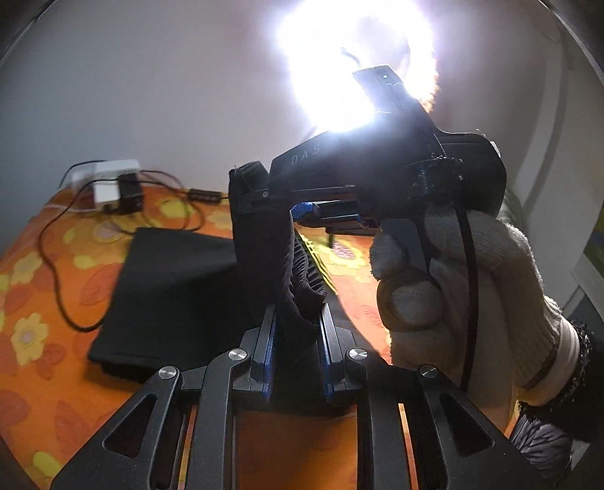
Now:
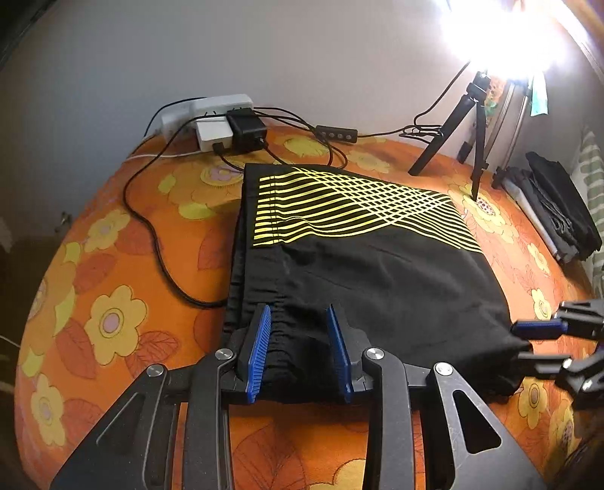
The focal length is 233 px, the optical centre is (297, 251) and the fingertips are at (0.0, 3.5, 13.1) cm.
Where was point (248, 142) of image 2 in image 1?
[130, 205]
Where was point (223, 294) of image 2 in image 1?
[94, 323]
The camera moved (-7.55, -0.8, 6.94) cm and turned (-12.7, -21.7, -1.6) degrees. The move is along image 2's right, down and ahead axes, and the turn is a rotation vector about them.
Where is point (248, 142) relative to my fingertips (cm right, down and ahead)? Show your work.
Match in image 1: (130, 205)
Lens distortion: too large to triangulate
Estimated depth: about 28.1 cm
Right of the camera: about -6.6 cm
Down from the camera: about -14.5 cm
From the fingertips = (right, down, depth) - fingertips = (-6.6, -14.5, 28.1) - (0.0, 3.5, 13.1) = (-6.6, -18.0, 15.0) cm
Would the fingertips close on that exact spot? no
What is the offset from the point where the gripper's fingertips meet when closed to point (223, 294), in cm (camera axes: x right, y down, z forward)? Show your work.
Match in image 1: (94, 323)
Lens distortion: too large to triangulate
Estimated depth: about 15.7 cm
Right of the camera: about -5.3 cm
Down from the camera: about 3.1 cm
From the fingertips = (right, down, depth) - fingertips = (-5.3, 3.1, 15.7) - (0.0, 3.5, 13.1) = (-5.3, -0.4, 2.6) cm
Would the fingertips close on that exact spot? no
